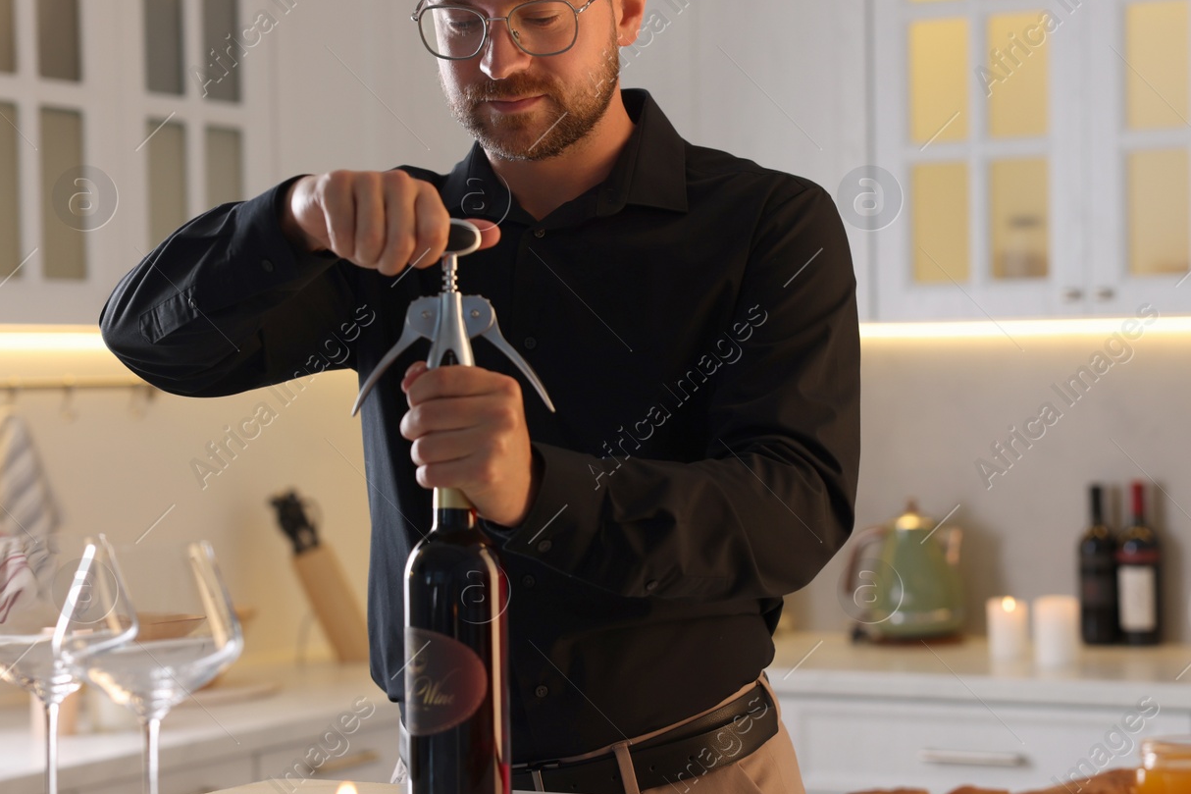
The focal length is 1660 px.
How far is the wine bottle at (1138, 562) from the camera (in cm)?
311.3
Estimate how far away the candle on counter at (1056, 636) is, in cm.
295.3
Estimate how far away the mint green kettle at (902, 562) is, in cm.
324.8
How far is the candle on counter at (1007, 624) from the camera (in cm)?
303.9
